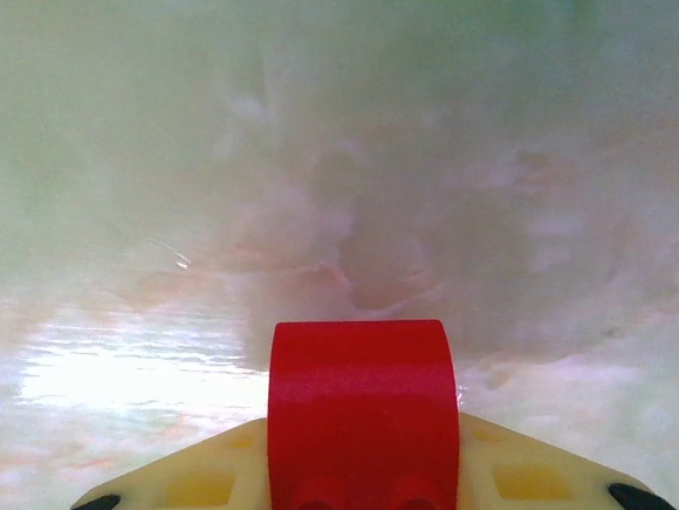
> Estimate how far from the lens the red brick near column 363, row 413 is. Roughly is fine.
7 cm
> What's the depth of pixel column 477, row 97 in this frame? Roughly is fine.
10 cm
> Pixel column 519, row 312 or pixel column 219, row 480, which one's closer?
pixel column 219, row 480
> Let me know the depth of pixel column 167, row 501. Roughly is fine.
6 cm
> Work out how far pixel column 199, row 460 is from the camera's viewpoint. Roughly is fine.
7 cm
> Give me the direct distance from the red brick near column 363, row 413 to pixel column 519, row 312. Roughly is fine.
5 cm
